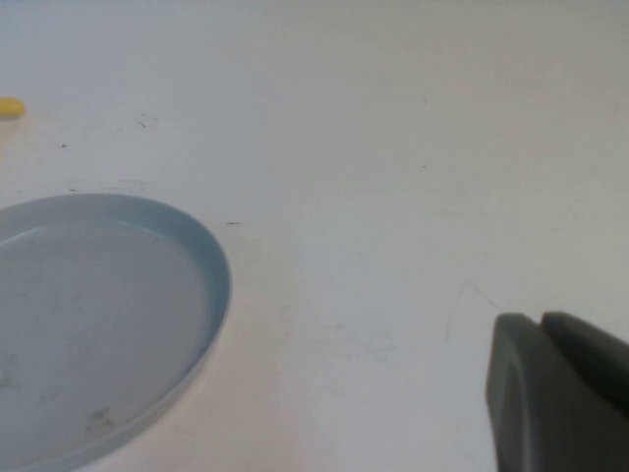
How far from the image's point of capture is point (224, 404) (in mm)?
251

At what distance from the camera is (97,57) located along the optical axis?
1.664 ft

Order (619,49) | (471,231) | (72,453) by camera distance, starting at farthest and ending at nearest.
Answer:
1. (619,49)
2. (471,231)
3. (72,453)

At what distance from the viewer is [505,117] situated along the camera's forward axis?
445mm

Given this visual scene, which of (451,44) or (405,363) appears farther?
(451,44)

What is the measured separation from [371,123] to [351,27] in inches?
7.19

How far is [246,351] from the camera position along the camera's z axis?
273mm

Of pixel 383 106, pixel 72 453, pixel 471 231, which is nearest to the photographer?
pixel 72 453

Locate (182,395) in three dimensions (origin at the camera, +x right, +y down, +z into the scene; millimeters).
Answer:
(-53, 65, 253)

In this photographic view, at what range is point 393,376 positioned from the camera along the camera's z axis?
0.27 metres

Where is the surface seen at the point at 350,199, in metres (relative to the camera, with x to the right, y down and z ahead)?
(0.027, -0.027, 0.364)

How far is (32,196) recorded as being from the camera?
0.36m

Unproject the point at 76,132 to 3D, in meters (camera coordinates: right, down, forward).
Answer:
(-0.159, -0.077, 0.413)

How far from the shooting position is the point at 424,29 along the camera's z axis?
570 mm

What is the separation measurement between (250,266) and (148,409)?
101mm

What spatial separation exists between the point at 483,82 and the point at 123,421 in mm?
387

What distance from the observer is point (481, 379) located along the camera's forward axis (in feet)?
0.87

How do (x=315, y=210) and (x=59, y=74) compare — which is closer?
(x=315, y=210)

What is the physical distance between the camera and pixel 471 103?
1.510 feet

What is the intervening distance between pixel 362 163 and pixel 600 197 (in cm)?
15.0

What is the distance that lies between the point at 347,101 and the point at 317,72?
0.06m

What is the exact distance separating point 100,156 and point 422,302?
23.1cm

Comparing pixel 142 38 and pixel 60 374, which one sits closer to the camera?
pixel 60 374
